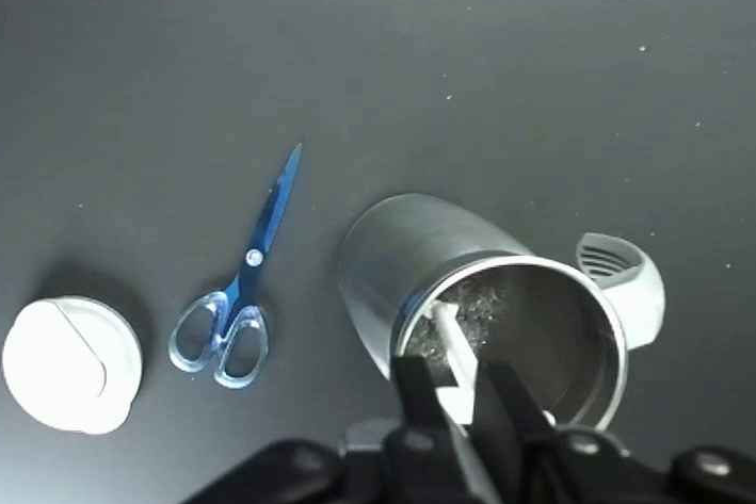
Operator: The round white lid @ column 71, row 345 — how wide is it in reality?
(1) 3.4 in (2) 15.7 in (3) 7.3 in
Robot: (1) 3.4 in
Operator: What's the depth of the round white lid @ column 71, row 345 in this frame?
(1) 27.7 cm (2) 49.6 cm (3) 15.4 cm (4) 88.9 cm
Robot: (2) 49.6 cm
